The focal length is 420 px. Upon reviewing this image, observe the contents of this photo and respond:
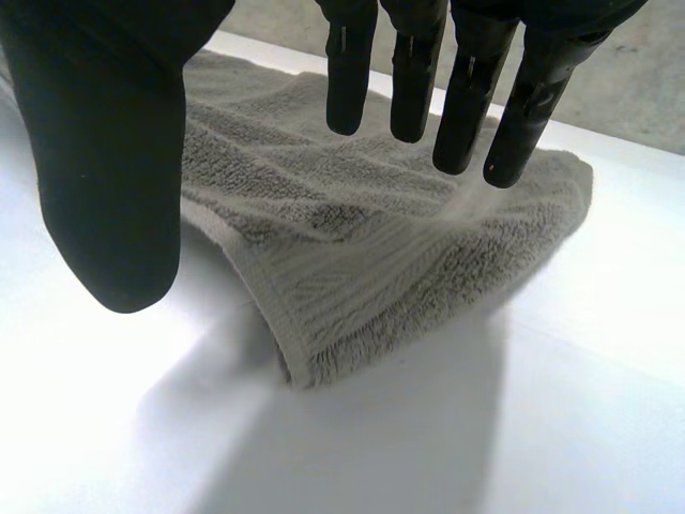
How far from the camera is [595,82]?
59.0cm

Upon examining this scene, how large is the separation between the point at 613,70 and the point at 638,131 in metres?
0.094

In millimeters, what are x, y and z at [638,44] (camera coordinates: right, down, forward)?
(396, -277, 552)

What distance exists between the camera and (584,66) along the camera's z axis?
1.919 feet

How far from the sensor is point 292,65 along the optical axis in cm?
66.2

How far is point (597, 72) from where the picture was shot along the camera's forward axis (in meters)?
0.583

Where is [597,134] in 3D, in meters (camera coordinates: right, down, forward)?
(0.375, -0.172, 0.604)

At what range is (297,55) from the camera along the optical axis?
0.710 meters

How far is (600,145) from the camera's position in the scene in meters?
0.571

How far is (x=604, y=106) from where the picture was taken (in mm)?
599

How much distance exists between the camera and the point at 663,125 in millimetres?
582

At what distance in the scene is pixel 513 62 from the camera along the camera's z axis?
0.613 metres

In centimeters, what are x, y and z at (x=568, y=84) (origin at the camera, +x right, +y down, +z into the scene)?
(33.2, -24.4, 60.2)
